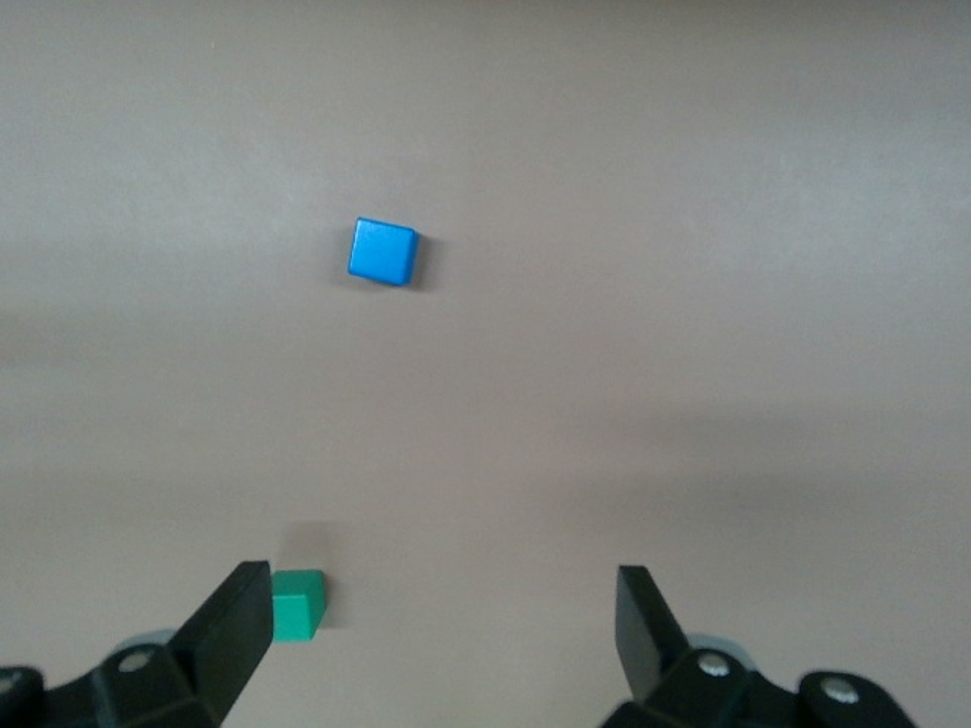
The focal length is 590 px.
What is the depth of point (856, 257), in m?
0.558
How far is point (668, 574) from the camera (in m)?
0.604
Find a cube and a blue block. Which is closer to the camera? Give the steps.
Cube: at (298, 590), depth ~ 56.4 cm
Blue block: at (383, 251), depth ~ 50.7 cm
Comparison: 50.7 < 56.4
Closer: blue block
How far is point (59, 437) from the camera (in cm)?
57.9
